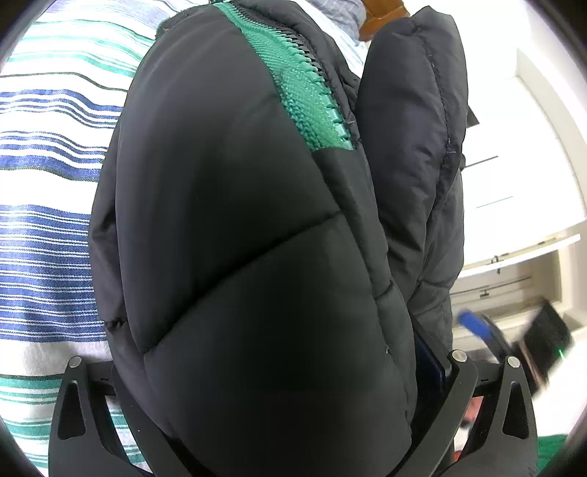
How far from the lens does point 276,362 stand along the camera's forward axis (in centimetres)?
4.5

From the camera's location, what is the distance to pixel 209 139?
0.051 metres

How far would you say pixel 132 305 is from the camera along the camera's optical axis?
5.5 centimetres

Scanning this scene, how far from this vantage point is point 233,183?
0.053 m

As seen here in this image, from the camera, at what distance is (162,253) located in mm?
53

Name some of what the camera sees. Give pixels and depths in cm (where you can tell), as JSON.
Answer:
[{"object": "green zipper", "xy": [301, 88]}, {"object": "black puffer jacket", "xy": [239, 257], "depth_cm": 5.4}]

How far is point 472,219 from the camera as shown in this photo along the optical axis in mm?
1816

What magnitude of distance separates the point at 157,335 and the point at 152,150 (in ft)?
0.176

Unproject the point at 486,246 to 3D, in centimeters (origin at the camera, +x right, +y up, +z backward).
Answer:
(210.9, -2.0, -179.0)

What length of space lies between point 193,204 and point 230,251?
0.59 inches

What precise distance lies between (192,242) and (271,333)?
29 mm

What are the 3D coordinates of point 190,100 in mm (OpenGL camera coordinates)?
(-28, 39, -48)

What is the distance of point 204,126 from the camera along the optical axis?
0.050m

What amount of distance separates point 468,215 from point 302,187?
257.2 cm

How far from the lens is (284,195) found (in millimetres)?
54
